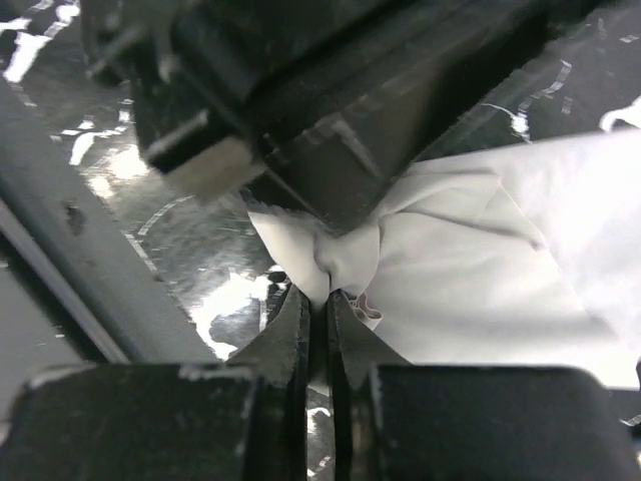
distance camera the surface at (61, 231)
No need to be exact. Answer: 153 mm
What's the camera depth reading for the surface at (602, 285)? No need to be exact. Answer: 157 mm
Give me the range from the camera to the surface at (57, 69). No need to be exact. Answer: 138 mm
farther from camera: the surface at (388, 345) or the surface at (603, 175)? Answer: The surface at (603, 175)
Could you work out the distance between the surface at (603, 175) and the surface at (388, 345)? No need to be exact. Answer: 122 mm
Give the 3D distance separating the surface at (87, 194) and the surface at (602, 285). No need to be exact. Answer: 210 mm
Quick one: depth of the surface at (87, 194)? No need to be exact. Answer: 154 mm
